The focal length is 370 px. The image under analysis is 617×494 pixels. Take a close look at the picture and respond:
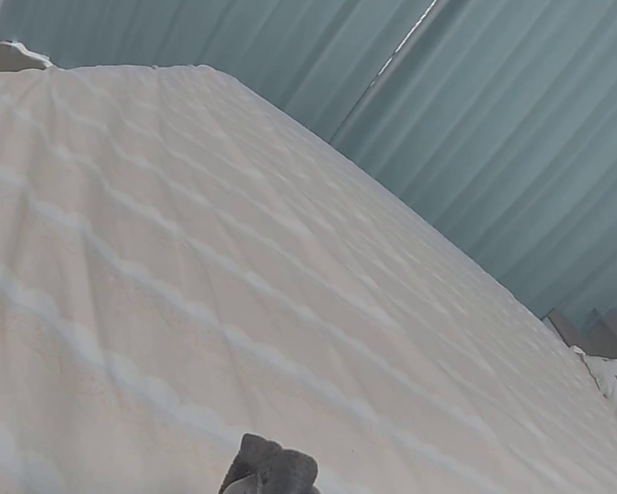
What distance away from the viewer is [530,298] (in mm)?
1599

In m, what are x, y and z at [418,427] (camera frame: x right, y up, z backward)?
(0.102, -0.160, -0.309)

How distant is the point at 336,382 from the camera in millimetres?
289

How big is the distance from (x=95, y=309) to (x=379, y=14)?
4.551 ft

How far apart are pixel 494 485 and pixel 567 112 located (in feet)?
4.68

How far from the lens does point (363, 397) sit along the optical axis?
29.4 centimetres

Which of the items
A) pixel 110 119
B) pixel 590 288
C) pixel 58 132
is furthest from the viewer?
pixel 590 288

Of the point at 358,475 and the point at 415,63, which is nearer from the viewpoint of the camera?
the point at 358,475

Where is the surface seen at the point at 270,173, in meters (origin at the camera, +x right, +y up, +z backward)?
(-0.058, 0.114, -0.578)

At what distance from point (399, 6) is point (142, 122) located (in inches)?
45.10

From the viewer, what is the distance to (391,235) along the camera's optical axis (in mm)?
737

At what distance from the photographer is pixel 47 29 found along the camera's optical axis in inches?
56.33

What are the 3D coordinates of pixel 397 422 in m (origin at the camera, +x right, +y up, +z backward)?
(0.079, -0.148, -0.296)

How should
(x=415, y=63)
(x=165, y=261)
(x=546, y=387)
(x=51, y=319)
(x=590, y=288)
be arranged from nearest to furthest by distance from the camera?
(x=51, y=319) → (x=165, y=261) → (x=546, y=387) → (x=415, y=63) → (x=590, y=288)

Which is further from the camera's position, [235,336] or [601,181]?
[601,181]

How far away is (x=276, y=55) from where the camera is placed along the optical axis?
1328 millimetres

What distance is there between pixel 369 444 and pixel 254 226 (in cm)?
25.6

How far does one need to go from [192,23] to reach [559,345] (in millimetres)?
1785

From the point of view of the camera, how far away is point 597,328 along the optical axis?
5.188 ft

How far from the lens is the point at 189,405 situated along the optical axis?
193 millimetres

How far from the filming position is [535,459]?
0.41 metres

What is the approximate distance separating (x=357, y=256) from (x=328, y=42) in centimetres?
106.7

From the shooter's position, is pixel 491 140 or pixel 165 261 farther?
pixel 491 140
